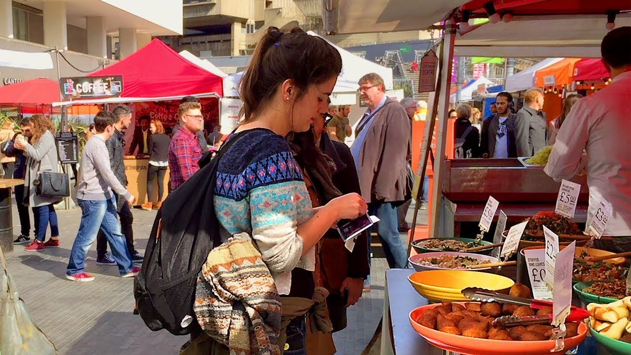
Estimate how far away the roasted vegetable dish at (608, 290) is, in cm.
195.3
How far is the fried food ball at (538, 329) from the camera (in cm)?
161.6
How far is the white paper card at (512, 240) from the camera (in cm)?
261.1
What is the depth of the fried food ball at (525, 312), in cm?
174.5
